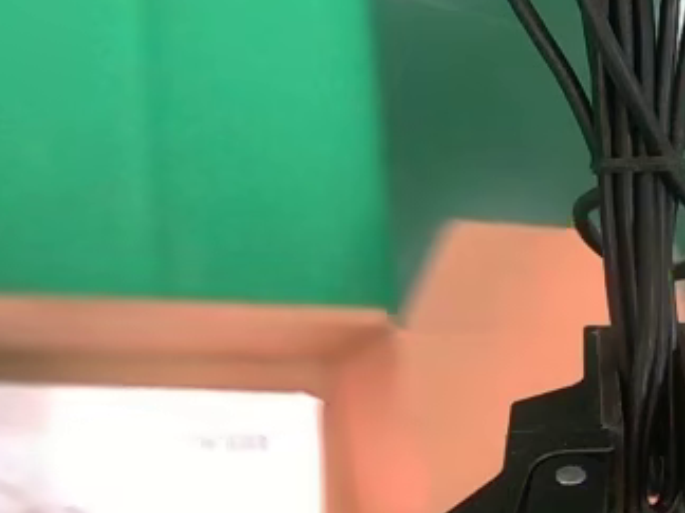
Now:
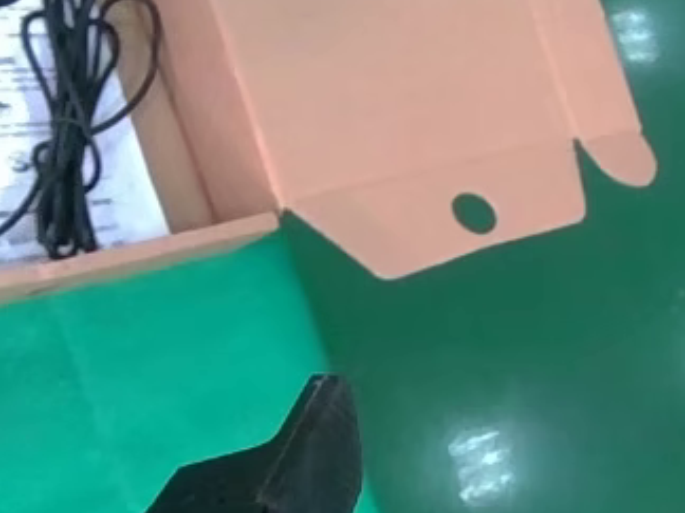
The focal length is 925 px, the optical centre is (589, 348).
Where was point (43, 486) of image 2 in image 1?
out of view
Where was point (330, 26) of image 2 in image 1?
out of view
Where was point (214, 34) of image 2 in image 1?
out of view
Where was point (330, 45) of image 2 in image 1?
out of view
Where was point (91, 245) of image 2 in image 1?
out of view
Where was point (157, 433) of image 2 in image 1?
out of view
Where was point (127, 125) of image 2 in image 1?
out of view
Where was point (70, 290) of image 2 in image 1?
out of view
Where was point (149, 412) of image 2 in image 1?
out of view
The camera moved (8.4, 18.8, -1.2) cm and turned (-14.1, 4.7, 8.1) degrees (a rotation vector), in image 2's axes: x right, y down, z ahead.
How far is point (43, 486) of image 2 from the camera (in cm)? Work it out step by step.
In image 1: out of view, so can't triangulate
Depth ≈ 35.4 cm
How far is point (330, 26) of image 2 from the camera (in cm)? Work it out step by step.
In image 1: out of view, so can't triangulate
Depth ≈ 42.1 cm
